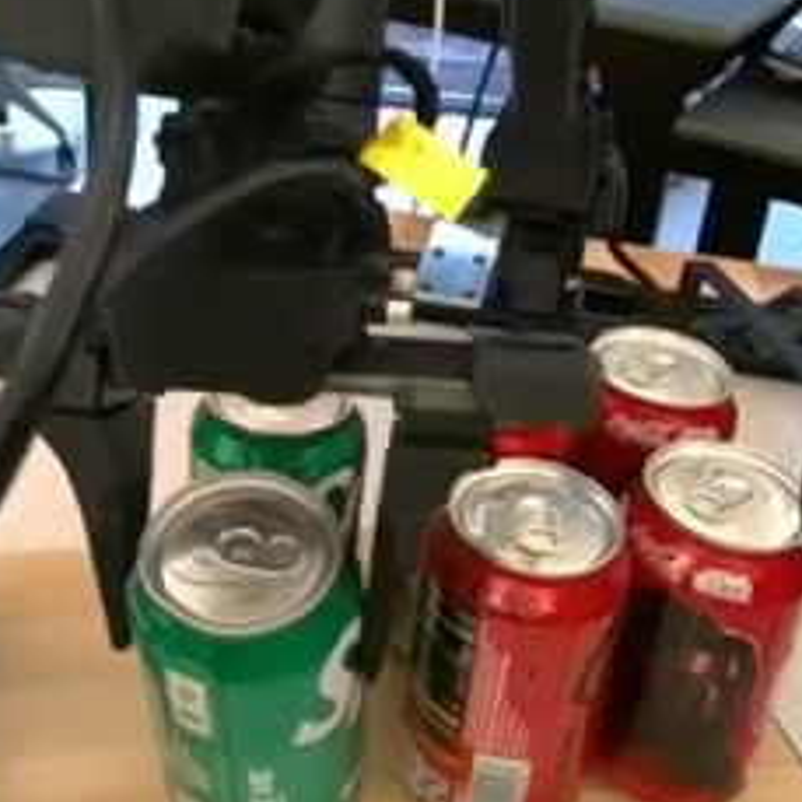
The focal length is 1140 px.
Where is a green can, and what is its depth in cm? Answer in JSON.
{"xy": [243, 579], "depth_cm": 30.0}
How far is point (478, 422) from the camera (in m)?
0.294
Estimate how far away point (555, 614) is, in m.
0.331
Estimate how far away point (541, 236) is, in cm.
74.7
